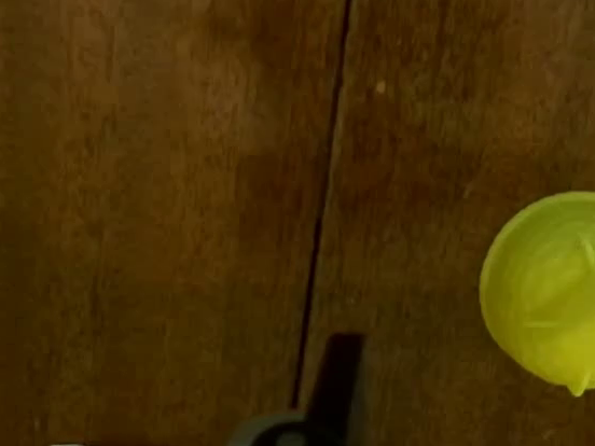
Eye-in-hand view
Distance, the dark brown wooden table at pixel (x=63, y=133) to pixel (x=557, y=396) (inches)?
6.8 inches.
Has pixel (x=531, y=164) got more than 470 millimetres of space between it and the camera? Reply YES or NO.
NO.
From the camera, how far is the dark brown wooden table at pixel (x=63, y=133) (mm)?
240 millimetres.
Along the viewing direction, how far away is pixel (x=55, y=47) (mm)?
235 millimetres.
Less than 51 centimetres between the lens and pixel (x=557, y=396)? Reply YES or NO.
YES.
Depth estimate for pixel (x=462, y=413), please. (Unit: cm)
25.5 centimetres.
